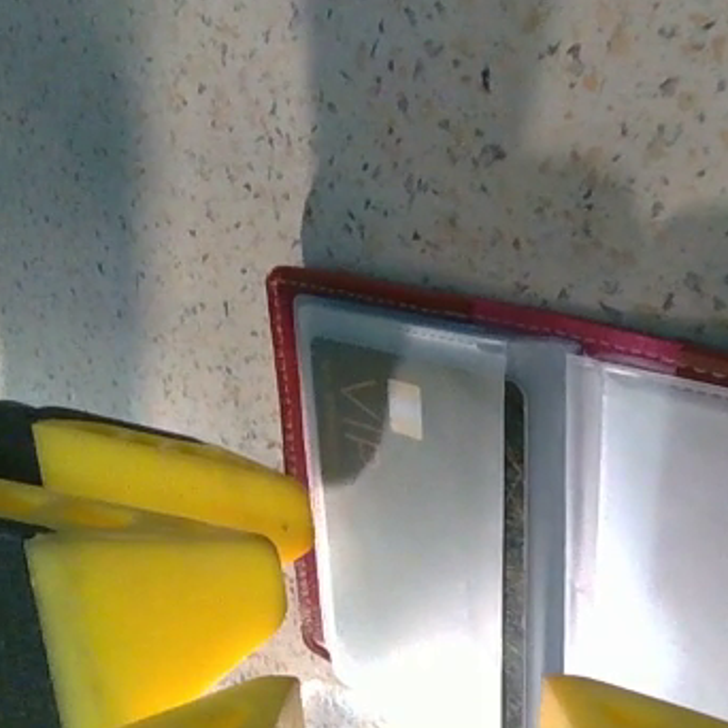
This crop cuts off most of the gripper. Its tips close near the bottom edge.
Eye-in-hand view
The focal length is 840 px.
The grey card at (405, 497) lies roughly 7.2 cm from the fingertips.
